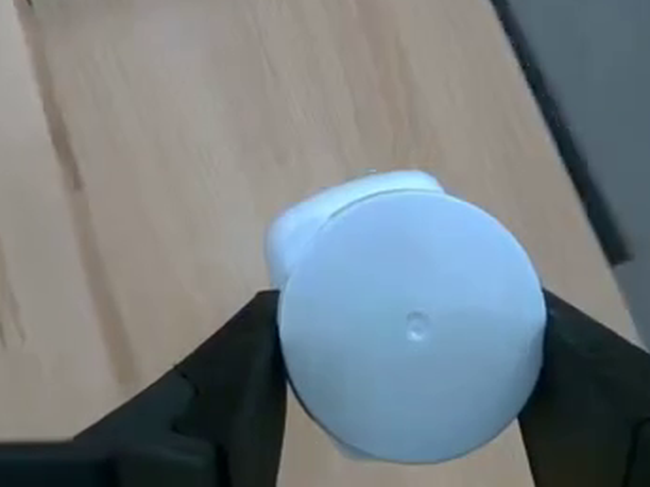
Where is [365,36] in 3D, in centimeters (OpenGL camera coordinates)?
(1.8, 9.1, -26.6)

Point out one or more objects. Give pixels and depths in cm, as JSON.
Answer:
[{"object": "white-capped bottle", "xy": [409, 323], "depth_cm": 9.1}]

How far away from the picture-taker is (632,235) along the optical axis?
140.2 cm

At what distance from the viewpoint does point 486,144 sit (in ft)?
0.865

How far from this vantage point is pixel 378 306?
9.1cm

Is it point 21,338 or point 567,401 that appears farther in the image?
point 21,338

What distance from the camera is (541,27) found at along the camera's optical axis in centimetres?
149.2

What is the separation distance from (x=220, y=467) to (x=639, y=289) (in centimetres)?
148.9

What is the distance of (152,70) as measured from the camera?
0.247m

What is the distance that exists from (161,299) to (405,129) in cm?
12.2

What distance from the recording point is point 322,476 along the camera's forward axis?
0.226 metres

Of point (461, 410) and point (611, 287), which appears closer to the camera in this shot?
point (461, 410)

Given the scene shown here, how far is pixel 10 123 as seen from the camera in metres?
0.378

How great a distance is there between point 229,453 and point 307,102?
0.204 metres

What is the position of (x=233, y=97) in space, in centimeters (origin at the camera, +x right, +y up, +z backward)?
(-3.8, 6.0, -25.0)

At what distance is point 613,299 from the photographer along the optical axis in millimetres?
258

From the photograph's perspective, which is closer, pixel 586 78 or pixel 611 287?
pixel 611 287
